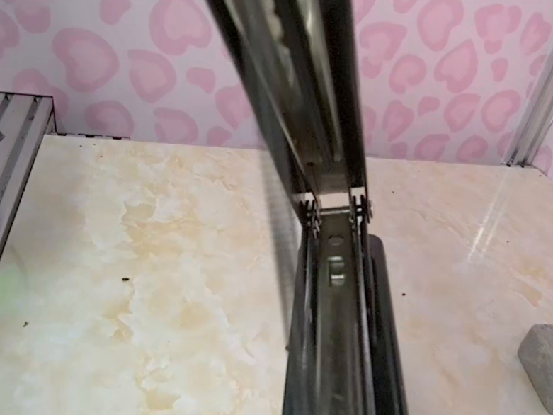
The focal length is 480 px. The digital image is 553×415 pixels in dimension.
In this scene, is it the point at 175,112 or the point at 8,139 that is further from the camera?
the point at 175,112

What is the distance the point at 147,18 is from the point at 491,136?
0.564 metres

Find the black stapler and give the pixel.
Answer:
(341, 357)

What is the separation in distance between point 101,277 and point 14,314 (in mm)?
63

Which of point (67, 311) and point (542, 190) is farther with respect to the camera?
point (542, 190)

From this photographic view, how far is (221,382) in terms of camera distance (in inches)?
13.20

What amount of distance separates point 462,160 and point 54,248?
2.125 ft

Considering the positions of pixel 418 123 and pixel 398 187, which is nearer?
pixel 398 187

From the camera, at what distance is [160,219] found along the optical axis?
47.2cm

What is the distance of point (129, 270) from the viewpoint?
1.353 feet

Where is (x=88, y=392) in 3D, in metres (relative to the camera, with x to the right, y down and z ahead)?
(-0.117, 0.111, 0.318)

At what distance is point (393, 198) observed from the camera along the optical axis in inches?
22.80

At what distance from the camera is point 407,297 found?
0.434 metres

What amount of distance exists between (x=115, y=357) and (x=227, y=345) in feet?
0.251

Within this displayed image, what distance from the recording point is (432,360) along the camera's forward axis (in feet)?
1.232

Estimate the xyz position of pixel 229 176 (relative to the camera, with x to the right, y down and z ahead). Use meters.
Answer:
(-0.049, -0.032, 0.555)

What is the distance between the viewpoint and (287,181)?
0.116 meters

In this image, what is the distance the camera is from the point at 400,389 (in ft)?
0.274
